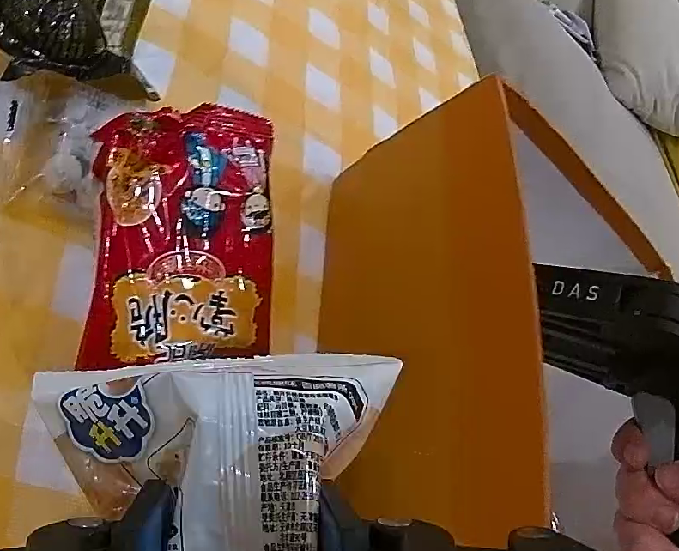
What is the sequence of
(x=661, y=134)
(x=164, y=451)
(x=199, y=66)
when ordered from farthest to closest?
(x=661, y=134) → (x=199, y=66) → (x=164, y=451)

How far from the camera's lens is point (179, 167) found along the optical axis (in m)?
0.220

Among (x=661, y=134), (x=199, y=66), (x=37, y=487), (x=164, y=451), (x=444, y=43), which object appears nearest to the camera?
(x=164, y=451)

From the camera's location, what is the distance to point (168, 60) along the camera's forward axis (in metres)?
0.301

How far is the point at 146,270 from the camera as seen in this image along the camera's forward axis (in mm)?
207

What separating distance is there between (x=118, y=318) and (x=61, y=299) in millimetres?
32

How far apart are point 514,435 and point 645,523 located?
0.081m

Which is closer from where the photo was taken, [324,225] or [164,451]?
[164,451]

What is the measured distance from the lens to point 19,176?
22.0cm

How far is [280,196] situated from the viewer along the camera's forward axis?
31.9 cm

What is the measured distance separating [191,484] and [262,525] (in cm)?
1.7

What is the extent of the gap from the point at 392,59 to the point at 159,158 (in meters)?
0.300

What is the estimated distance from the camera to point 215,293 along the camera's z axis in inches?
9.01

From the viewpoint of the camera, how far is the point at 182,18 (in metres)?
0.321

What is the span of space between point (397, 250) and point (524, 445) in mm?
116

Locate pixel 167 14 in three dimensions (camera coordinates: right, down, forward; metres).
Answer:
(-0.087, -0.142, 0.314)

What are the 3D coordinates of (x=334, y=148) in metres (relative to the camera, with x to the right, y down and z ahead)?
(-0.002, -0.073, 0.367)

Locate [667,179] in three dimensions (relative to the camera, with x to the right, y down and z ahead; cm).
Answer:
(61.1, -18.7, 107.1)

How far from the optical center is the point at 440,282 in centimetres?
25.3

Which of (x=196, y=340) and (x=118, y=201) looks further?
(x=196, y=340)

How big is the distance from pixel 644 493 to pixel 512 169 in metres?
0.137

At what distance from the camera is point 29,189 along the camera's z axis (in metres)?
0.221

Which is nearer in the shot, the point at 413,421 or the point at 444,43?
the point at 413,421
